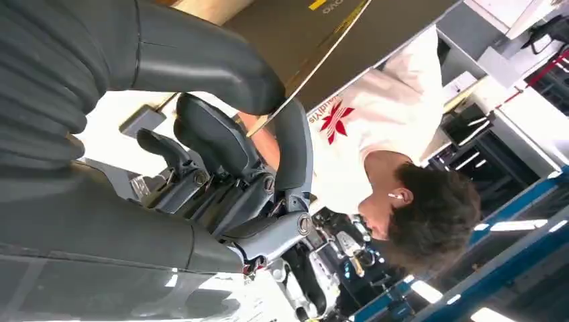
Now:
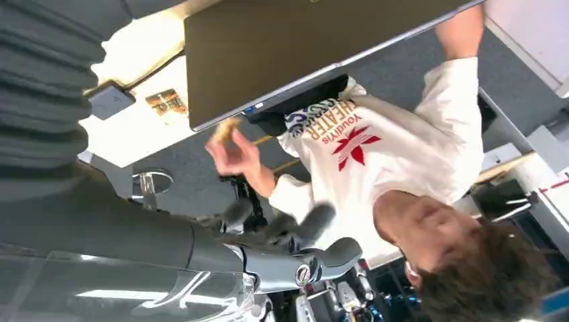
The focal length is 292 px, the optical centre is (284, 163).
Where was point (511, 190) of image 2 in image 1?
[472, 113]
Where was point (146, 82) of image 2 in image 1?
[172, 100]
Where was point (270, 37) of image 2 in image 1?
[303, 52]
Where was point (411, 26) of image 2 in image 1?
[413, 32]
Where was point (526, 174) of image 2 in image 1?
[483, 97]
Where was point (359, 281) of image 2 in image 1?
[354, 227]
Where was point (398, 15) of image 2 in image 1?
[401, 23]
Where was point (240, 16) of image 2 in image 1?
[265, 34]
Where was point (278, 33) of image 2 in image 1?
[308, 47]
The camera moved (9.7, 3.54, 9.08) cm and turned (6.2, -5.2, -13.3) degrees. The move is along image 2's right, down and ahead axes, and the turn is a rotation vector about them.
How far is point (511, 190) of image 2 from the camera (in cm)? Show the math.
Same point in image 1: (472, 113)
Lens distortion: small
Without the rotation = (472, 113) rotated by (-6.2, 5.2, 13.3) degrees = (514, 193)
Disparity in x = 514 − 511 = 3 px, too small to triangulate
Depth ≈ 256.0 cm
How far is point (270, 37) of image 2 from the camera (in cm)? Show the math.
Same point in image 1: (303, 52)
Lens distortion: small
Without the rotation = (303, 52) rotated by (-6.2, 5.2, 13.3) degrees = (350, 96)
Disparity in x = 350 − 270 = 80 px
Pixels from centre = 350 − 284 = 66 px
Depth = (focal length × move right − pixels from centre × move ahead) / disparity = (292 × 9.7 − 66 × 9.08) / 80 = (2832.4 − 599.28) / 80 = 2233.12 / 80 = 27.9 cm
